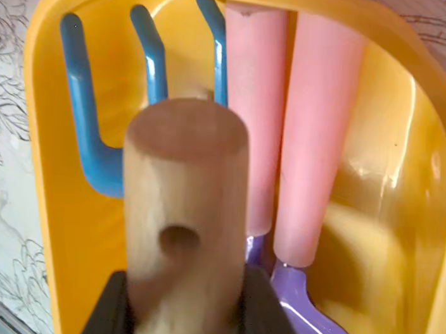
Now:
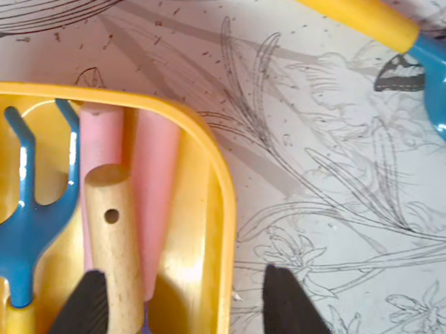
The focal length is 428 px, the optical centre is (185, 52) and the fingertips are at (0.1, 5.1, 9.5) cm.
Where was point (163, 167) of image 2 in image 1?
[332, 92]
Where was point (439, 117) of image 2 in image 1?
out of view
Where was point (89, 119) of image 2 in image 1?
[238, 22]
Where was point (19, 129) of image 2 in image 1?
[145, 35]
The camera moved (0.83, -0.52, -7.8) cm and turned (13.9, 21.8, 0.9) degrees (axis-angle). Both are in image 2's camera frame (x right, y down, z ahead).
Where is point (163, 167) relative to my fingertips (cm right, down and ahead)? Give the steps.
Same point in image 1: (332, 92)
Lens distortion: small, but non-square pixels can throw off triangulation
Depth: about 23.1 cm
Right of the camera: about -1.2 cm
Down from the camera: about 5.8 cm
Offset = (right, down, depth) - fingertips = (-1.2, 5.8, 23.1) - (0.1, 5.1, 9.5) = (-1.3, 0.7, 13.6) cm
Between the fingers? no
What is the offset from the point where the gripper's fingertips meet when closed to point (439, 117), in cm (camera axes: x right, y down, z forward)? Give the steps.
Same point in image 1: out of view, so can't triangulate
Depth: about 22.7 cm
Right of the camera: about 13.5 cm
Down from the camera: about 3.2 cm
Offset = (right, down, depth) - fingertips = (13.5, 3.2, 22.7) - (0.1, 5.1, 9.5) = (13.4, -1.9, 13.2) cm
Between the fingers? no
